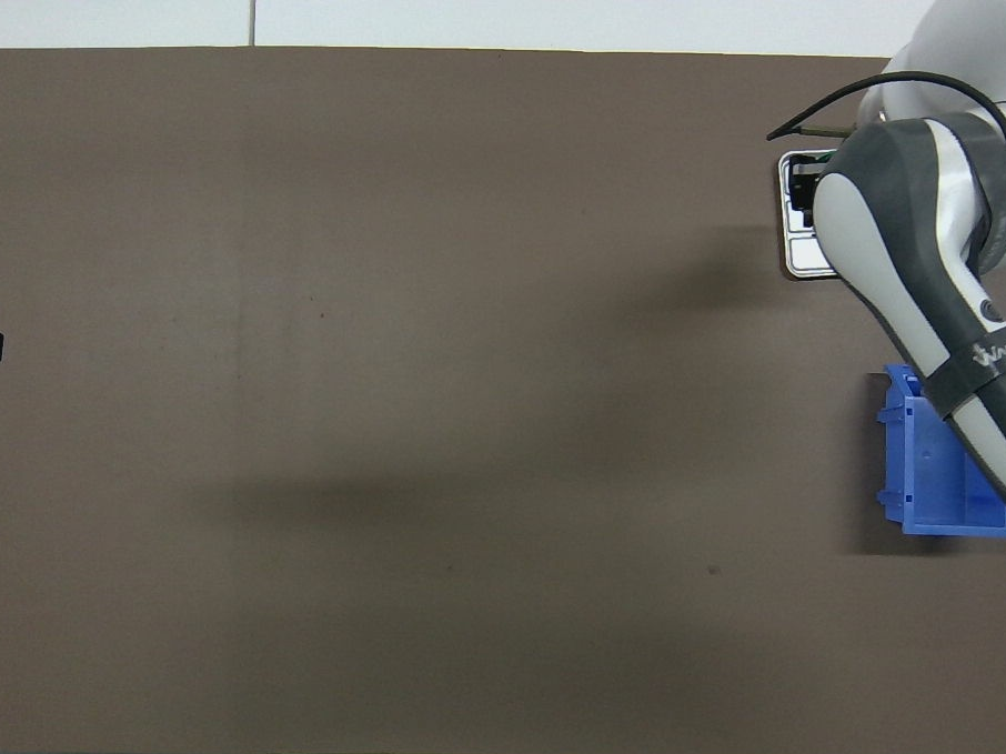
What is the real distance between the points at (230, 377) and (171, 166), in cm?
25.9
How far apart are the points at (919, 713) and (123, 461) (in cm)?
91.4
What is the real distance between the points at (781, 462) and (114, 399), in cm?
74.5
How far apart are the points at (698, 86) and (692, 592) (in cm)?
57.8
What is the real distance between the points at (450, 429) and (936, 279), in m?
0.568
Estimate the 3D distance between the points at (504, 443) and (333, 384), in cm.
20.2
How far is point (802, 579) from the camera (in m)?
0.839
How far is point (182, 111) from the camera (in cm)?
88.0
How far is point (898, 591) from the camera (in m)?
0.839
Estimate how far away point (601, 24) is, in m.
0.890
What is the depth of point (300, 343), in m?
0.854
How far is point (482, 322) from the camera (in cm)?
85.7
